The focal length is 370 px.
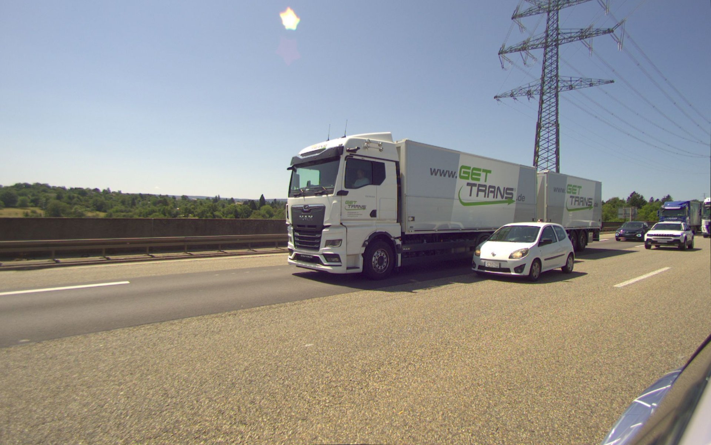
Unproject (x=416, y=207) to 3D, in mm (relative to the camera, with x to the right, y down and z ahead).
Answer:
(1801, -285, 10156)

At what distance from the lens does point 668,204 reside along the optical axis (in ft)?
143

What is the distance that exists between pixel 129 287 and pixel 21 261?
6323 millimetres

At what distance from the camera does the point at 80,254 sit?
1284 centimetres

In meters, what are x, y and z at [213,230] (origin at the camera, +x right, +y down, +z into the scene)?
(-5.90, 0.51, 15.83)

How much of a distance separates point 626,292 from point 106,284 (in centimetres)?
1126

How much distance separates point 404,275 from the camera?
32.8 ft

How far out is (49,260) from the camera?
38.1 ft

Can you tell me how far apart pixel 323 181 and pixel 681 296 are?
867cm

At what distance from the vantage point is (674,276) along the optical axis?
32.5 ft

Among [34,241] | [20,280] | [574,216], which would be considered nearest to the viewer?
[20,280]

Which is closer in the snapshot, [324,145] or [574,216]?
[324,145]

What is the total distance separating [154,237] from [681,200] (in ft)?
180

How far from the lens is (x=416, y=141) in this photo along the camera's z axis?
401 inches

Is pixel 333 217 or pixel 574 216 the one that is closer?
pixel 333 217

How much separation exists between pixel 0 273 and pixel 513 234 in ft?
47.7

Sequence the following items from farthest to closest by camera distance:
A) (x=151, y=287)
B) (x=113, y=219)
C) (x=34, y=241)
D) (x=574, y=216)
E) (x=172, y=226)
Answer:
1. (x=574, y=216)
2. (x=172, y=226)
3. (x=113, y=219)
4. (x=34, y=241)
5. (x=151, y=287)

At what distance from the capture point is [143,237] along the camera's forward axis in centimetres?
1414

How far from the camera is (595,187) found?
63.8 ft

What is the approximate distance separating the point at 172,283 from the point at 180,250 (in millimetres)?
6781

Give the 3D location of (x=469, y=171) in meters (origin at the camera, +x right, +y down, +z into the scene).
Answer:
(3.89, -1.47, 12.02)

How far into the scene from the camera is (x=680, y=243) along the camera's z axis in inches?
775

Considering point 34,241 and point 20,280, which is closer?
point 20,280
